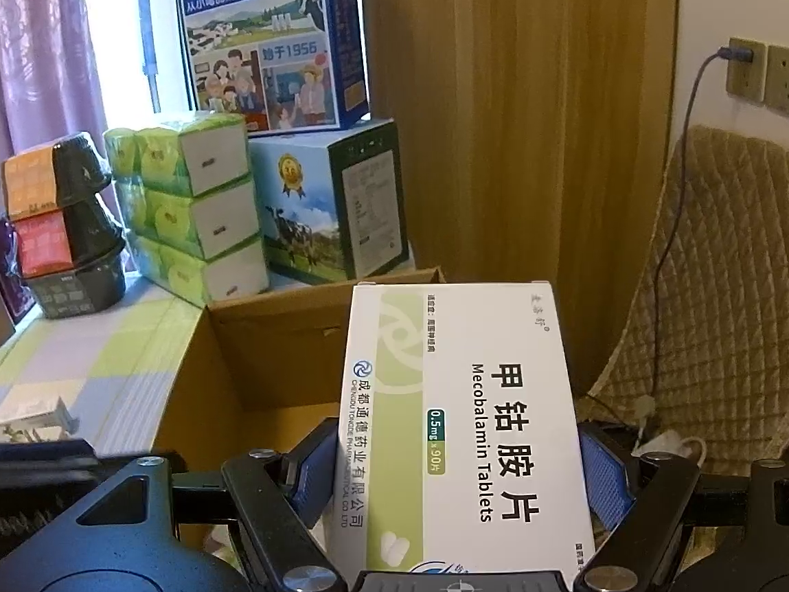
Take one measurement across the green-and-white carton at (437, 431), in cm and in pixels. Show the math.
Physical size ≈ 6.3 cm
Endpoints: (339, 430), (577, 433)
Size in the image = √((577 - 339)² + (433 - 430)²) = 238 px
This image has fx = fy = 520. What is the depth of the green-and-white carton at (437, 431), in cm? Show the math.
Depth = focal length · physical size / size in the image = 520 · 6.3 / 238 = 13.8 cm
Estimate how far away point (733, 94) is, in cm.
63.0
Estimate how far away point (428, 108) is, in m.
0.715
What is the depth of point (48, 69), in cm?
111.5
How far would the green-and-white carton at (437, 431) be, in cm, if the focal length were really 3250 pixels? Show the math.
Depth = focal length · physical size / size in the image = 3250 · 6.3 / 238 = 86.0 cm
